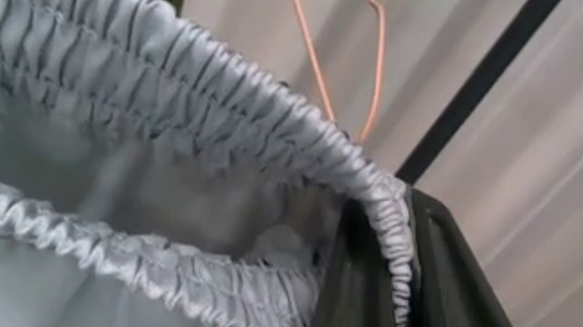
Is the spot at pixel column 551, row 151 less than 50 cm from the camera? Write 1 for yes and 0 for no.
Answer: 0
Is the spot at pixel column 308, row 36 less than 60 cm from the camera? Write 1 for yes and 0 for no.
Answer: 0
Is the spot at pixel column 551, row 250 less than 60 cm from the camera? Write 1 for yes and 0 for no.
Answer: 0
Is the spot at pixel column 580, row 40 less than 50 cm from the camera? Write 1 for yes and 0 for no.
Answer: 0
Is the spot at pixel column 488, row 9 less than 84 cm from the camera? Write 1 for yes and 0 for no.
Answer: 0
Is the spot at pixel column 434, row 17 less than 160 cm from the camera? Write 1 for yes and 0 for no.
Answer: 1
